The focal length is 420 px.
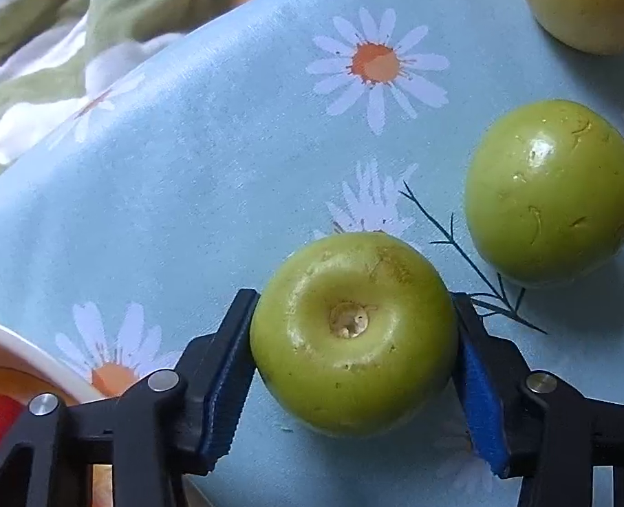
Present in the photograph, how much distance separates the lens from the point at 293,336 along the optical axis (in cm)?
9.3

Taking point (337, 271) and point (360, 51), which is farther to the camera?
point (360, 51)

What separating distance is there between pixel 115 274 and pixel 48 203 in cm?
4.4

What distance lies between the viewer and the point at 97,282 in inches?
5.45

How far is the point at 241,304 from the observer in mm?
112

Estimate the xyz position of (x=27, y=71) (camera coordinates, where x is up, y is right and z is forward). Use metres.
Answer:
(0.182, -0.320, 0.358)

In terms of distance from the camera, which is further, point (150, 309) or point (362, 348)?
point (150, 309)

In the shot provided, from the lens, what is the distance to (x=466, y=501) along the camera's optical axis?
0.122 metres

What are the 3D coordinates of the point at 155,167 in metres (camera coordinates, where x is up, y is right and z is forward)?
(0.029, -0.057, 0.144)

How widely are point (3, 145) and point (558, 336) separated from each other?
0.438 metres

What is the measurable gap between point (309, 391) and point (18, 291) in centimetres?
12.6

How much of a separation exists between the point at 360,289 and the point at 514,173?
0.159ft

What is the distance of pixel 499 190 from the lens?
0.328 ft

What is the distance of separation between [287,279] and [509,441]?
0.195ft

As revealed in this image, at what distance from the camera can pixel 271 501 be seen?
125mm

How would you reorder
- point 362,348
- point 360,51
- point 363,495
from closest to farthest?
point 362,348 → point 363,495 → point 360,51

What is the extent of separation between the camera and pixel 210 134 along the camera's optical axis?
14.5 cm

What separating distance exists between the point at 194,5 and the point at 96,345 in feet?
0.999

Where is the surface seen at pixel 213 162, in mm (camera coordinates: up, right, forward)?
(31, -35, 143)

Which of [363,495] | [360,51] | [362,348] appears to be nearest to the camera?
[362,348]

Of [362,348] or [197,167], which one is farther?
[197,167]

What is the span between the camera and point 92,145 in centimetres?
14.7

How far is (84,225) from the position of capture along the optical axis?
14.2 centimetres
